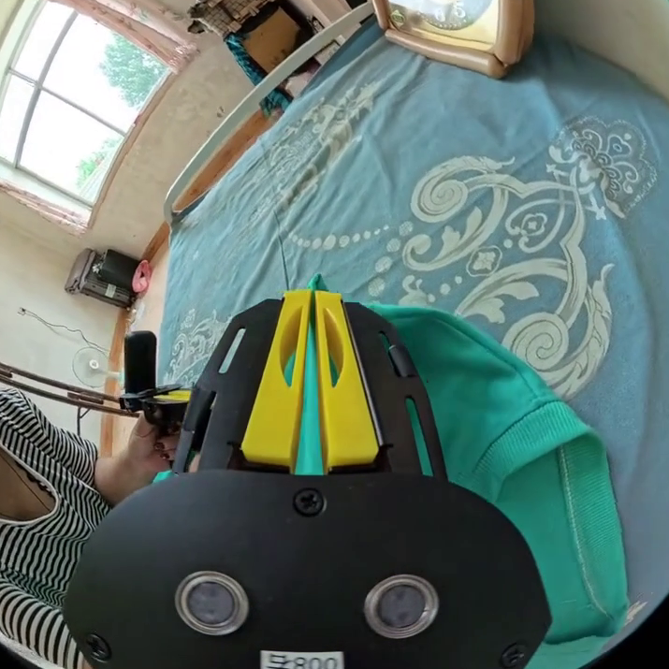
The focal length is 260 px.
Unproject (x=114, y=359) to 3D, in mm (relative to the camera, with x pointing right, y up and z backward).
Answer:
(-4011, -597, -3794)

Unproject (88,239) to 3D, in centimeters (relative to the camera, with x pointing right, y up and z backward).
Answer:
(-447.8, 158.3, -323.5)

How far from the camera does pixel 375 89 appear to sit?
440mm

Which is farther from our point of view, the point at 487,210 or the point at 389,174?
the point at 389,174

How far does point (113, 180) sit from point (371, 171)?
4.51 metres

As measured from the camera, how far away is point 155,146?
247.8 centimetres

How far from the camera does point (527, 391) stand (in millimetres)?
204

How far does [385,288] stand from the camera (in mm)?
346

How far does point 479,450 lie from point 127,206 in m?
4.95

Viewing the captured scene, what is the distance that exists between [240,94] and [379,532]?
3961mm

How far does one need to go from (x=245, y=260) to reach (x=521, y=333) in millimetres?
550

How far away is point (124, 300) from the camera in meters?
3.97

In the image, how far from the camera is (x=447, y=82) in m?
0.33

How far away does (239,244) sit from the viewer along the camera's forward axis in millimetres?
607

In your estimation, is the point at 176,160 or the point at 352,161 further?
the point at 176,160

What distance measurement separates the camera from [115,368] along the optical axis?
375.2cm

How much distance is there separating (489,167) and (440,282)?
18.0 centimetres

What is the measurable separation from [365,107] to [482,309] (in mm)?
518

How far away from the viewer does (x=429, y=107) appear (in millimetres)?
349

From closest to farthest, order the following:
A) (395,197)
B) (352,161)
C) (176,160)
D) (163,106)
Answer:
(395,197)
(352,161)
(163,106)
(176,160)

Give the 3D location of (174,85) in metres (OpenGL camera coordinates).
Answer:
(-1.939, 3.021, -1.883)

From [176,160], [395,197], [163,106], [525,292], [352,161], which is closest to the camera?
[525,292]

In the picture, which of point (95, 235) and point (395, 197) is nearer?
point (395, 197)
